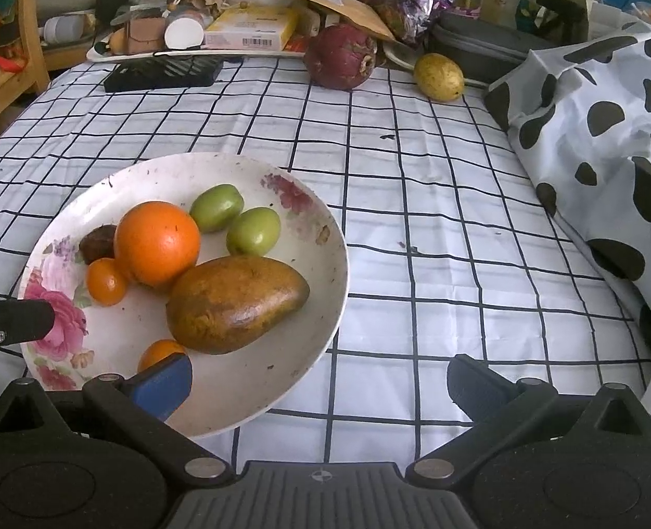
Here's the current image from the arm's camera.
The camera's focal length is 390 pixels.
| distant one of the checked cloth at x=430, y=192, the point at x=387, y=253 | checked cloth at x=430, y=192 |
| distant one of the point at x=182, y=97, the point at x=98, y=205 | point at x=182, y=97 |
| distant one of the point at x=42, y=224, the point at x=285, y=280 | point at x=42, y=224 |
